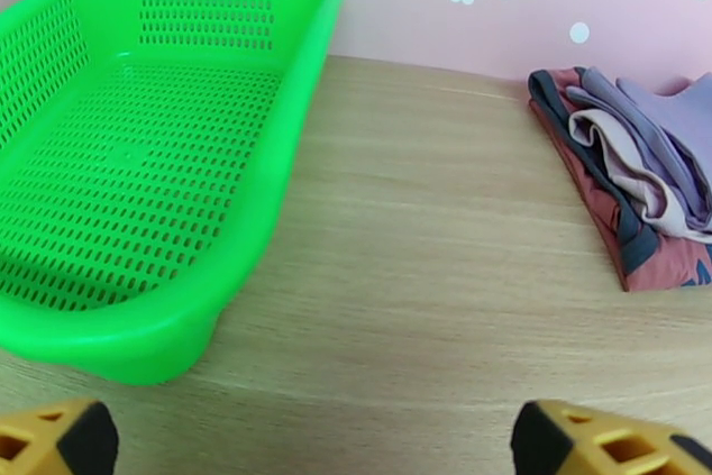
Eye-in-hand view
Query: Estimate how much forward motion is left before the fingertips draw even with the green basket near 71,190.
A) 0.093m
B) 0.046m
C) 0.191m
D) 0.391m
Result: C) 0.191m
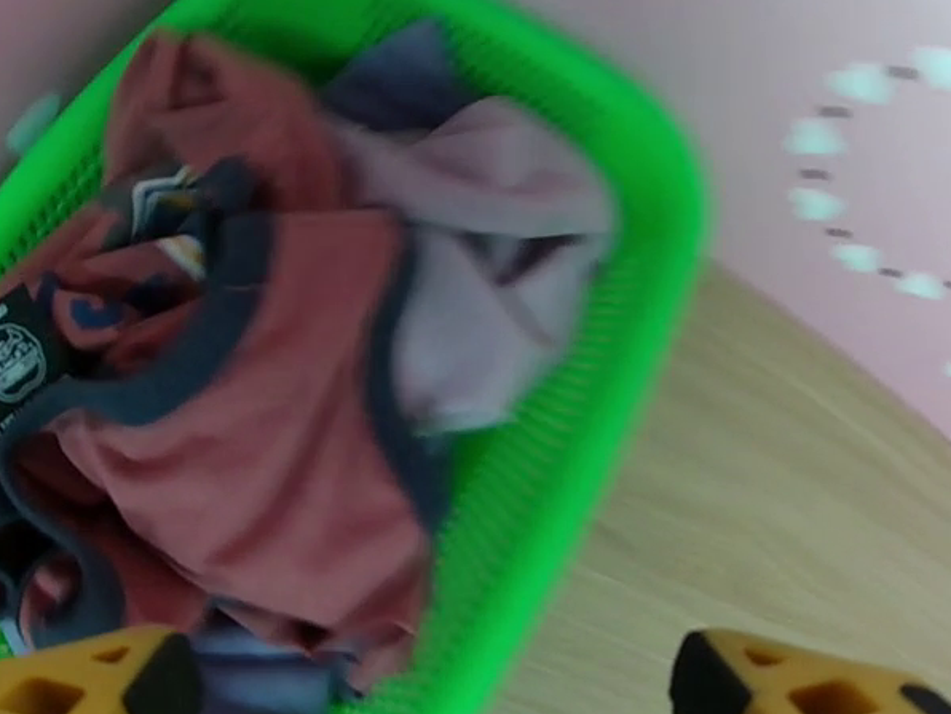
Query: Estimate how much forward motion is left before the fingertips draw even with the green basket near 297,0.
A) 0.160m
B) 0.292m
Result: B) 0.292m
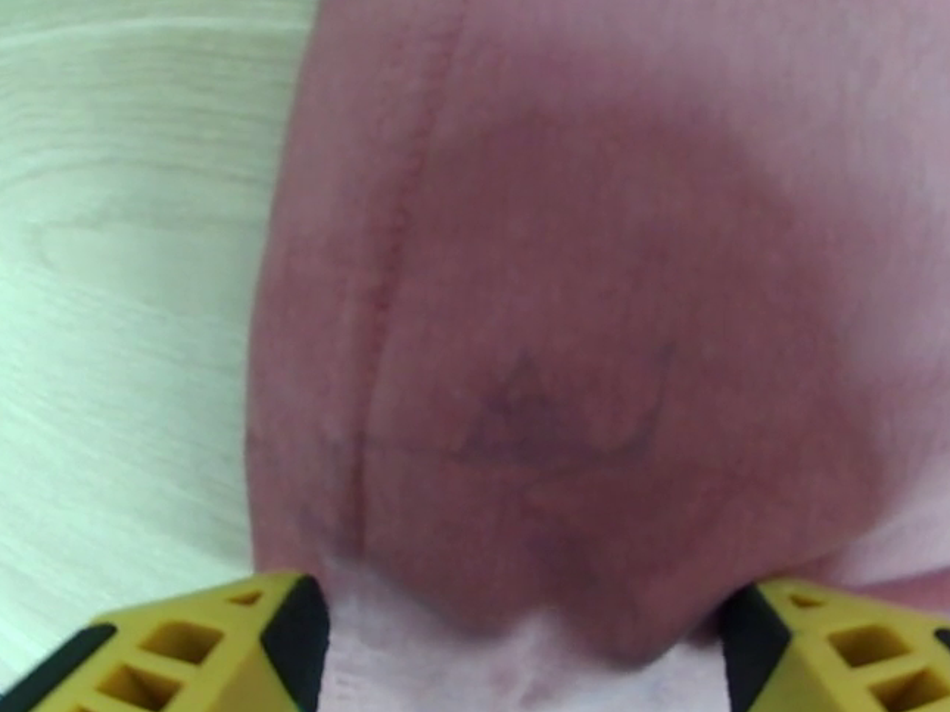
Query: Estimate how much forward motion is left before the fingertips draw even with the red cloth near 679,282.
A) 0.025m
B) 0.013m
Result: B) 0.013m
